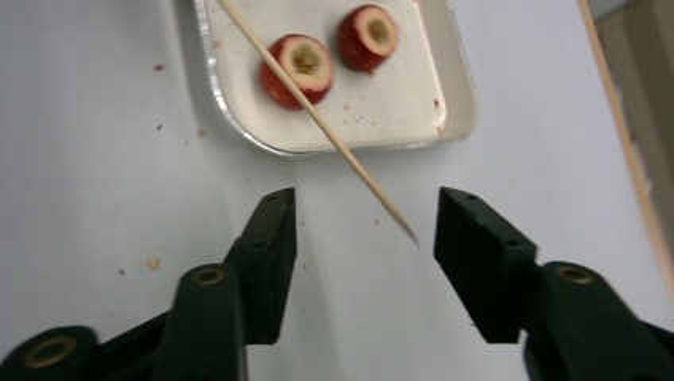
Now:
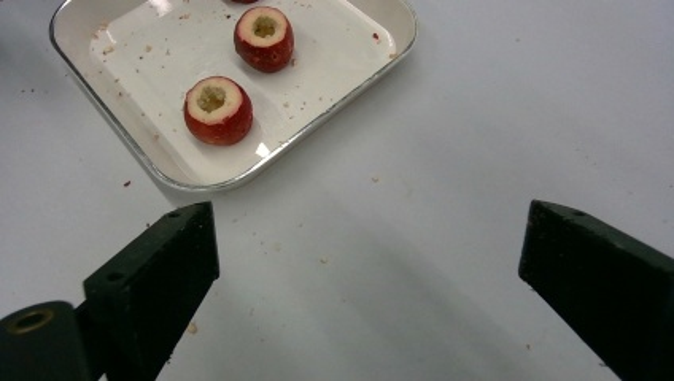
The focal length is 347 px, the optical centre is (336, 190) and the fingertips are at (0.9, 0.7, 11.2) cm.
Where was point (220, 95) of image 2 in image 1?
[309, 61]
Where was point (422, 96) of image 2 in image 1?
[441, 177]
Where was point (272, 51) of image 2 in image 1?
[371, 58]
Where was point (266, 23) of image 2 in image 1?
[378, 28]
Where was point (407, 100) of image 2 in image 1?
[430, 173]
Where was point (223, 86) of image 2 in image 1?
[321, 57]
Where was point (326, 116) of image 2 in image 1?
[381, 150]
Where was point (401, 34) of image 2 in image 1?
[456, 118]
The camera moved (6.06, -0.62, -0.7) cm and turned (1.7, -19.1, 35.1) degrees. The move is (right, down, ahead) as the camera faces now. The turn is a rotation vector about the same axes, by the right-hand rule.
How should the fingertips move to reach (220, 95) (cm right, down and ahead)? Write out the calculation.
In image 1: (309, 61)
Lens distortion: small
Without the rotation = (309, 61) rotated by (-1.7, 19.1, -35.1) degrees = (352, 77)
Parallax in x = 352 - 220 = 132 px
Pixels from centre = 352 - 336 = 16 px
Depth = (focal length · move right - pixels from centre · move ahead) / parallax = (347 · 6.06 - 16 · (-0.7)) / 132 = (2102.82 - (-11.2)) / 132 = 2114.02 / 132 = 16.0 cm
Right of the camera = (x - centre x) · depth / focal length = (220 - 336) · 16.0 / 347 = -5.3 cm
Down from the camera = (y - centre y) · depth / focal length = (95 - 190) · 16.0 / 347 = -4.4 cm
Offset = (right, down, depth) - fingertips = (-5.3, -4.4, 16.0) - (0.9, 0.7, 11.2) = (-6.2, -5.1, 4.8) cm
Between the fingers? no
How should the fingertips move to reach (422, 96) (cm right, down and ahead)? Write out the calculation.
In image 1: (441, 177)
Lens distortion: small
Without the rotation = (441, 177) rotated by (-1.7, 19.1, -35.1) degrees = (548, 80)
Parallax in x = 548 - 422 = 126 px
Pixels from centre = 548 - 336 = 212 px
Depth = (focal length · move right - pixels from centre · move ahead) / parallax = (347 · 6.06 - 212 · (-0.7)) / 126 = (2102.82 - (-148.4)) / 126 = 2251.22 / 126 = 17.9 cm
Right of the camera = (x - centre x) · depth / focal length = (422 - 336) · 17.9 / 347 = 4.4 cm
Down from the camera = (y - centre y) · depth / focal length = (96 - 190) · 17.9 / 347 = -4.8 cm
Offset = (right, down, depth) - fingertips = (4.4, -4.8, 17.9) - (0.9, 0.7, 11.2) = (3.5, -5.5, 6.7) cm
Between the fingers? no
